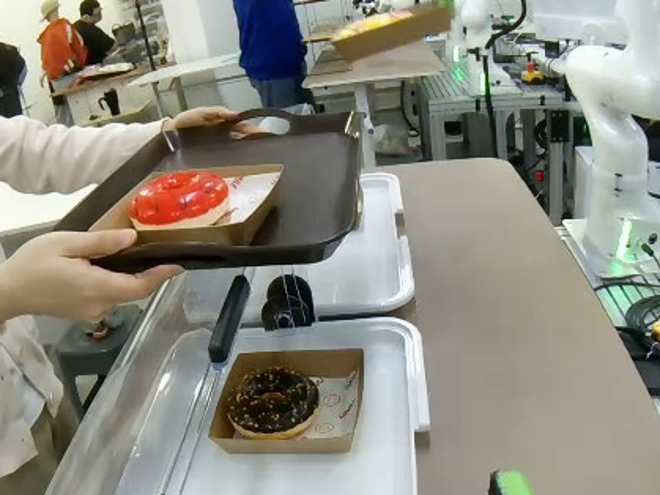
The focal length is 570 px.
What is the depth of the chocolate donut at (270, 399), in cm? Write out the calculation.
Real span ~ 8.8 cm
Edges: (230, 400), (318, 400)
Span in the image = 318 - 230 = 88 px
Distance from the camera = focal length * real span / span in the image = 570 * 8.8 / 88 = 57.0 cm
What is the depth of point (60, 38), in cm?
360.6
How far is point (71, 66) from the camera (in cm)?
372.0
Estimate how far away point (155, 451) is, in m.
0.572
